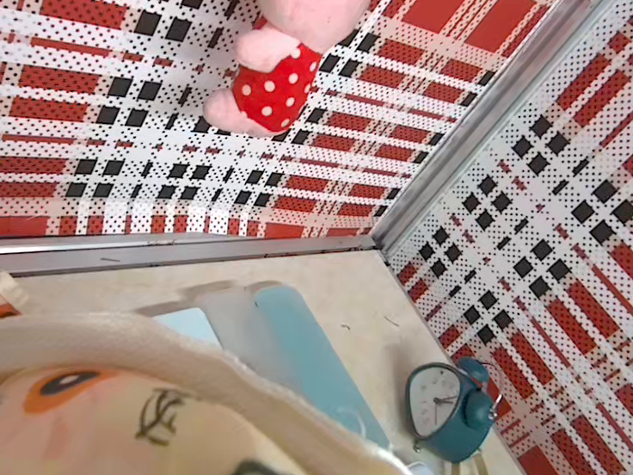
[request] Verify: width of the teal alarm clock > 19 cm? True or false?
[reply] false
